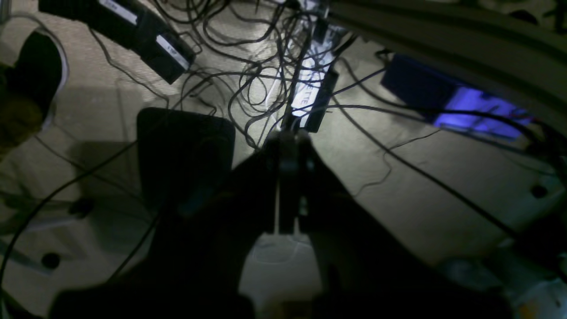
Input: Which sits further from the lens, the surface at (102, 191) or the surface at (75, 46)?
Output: surface at (102, 191)
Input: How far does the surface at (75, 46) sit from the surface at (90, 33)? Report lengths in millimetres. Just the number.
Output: 51
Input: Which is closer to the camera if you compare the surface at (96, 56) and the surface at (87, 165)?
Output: surface at (96, 56)
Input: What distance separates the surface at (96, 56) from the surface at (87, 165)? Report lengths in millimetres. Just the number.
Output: 346
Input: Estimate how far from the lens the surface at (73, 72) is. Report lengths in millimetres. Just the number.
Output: 574
